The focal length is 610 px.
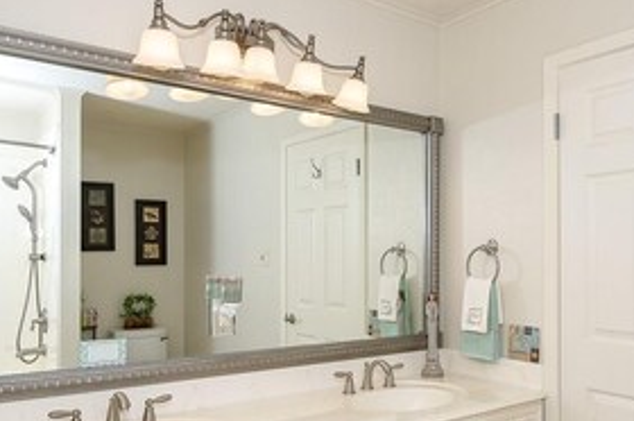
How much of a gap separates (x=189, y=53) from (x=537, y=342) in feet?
5.74

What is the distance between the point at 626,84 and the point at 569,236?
23.2 inches

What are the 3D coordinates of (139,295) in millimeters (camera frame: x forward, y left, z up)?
(2086, 591, -295)

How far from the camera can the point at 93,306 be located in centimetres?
198

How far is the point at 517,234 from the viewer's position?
252cm

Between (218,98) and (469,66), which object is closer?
(218,98)

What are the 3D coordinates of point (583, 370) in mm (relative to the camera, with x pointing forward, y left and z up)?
(2234, -1031, -620)

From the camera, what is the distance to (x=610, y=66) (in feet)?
7.26

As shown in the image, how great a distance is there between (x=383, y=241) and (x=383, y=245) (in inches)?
0.8

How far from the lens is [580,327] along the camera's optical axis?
2.25 meters

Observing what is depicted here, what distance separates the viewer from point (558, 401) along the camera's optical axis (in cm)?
230

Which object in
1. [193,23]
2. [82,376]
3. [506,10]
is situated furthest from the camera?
[506,10]

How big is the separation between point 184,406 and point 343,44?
1.58 m

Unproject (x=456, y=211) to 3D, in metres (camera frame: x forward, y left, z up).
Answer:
(2.82, -0.66, -0.01)

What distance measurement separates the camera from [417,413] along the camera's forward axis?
2045mm

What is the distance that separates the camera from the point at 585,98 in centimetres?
229

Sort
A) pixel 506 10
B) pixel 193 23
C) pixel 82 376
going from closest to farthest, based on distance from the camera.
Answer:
pixel 82 376
pixel 193 23
pixel 506 10

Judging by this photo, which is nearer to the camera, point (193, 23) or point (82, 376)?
point (82, 376)

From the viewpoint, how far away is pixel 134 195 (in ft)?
6.95

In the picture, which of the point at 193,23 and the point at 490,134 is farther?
the point at 490,134

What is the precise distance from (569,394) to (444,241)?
2.92 feet

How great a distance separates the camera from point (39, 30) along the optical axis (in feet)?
6.40

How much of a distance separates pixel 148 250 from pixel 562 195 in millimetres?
1576
